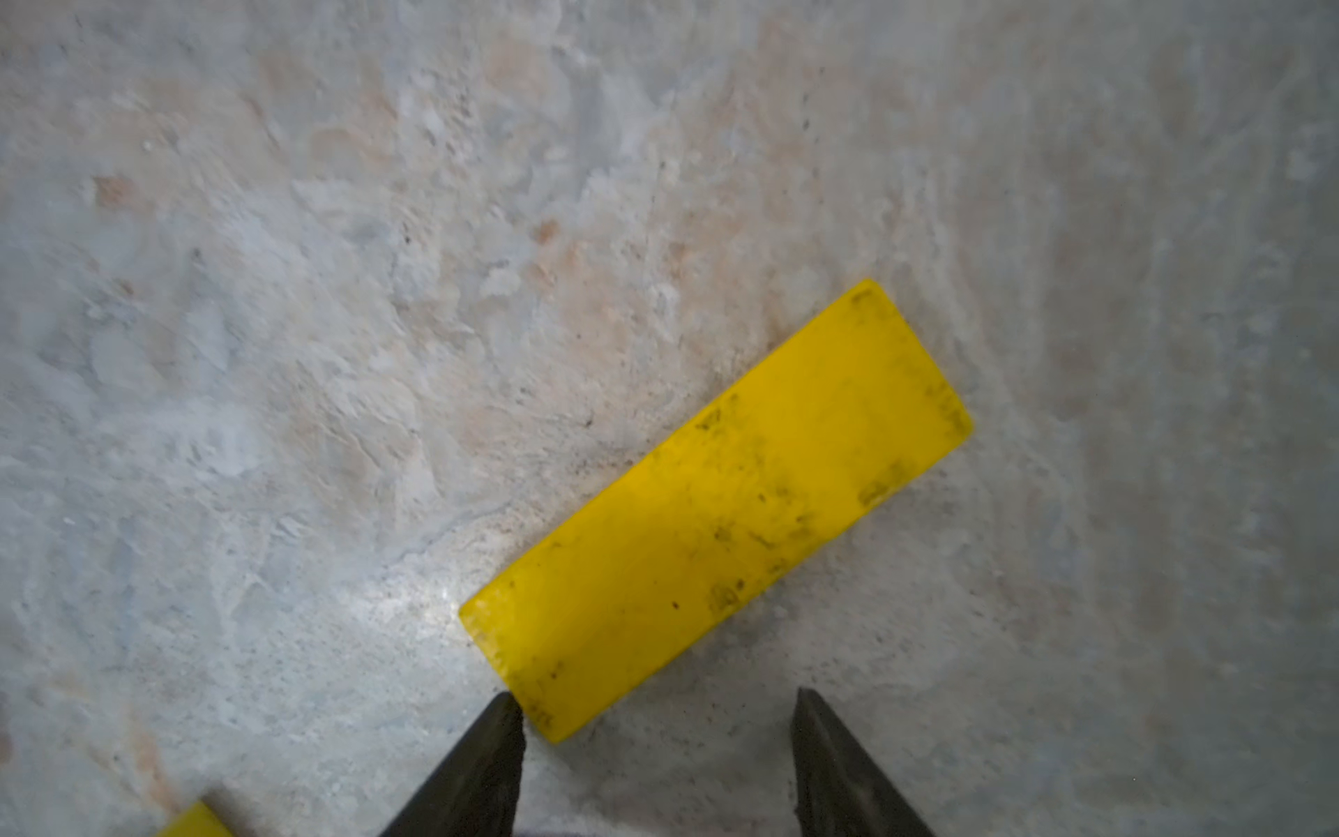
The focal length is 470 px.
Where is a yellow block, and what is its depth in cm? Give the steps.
Pixel: (844, 413)
Endpoints: (661, 444), (767, 586)
Size in the image = √((767 − 661)² + (586 − 444)²) = 177 px
Actual size ≈ 3.0 cm
Distance = focal length × actual size ÷ size in the image = 470 × 3.0 ÷ 177 = 8.0 cm
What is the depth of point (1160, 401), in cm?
8.9
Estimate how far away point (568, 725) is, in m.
0.086
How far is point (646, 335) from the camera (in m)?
0.094
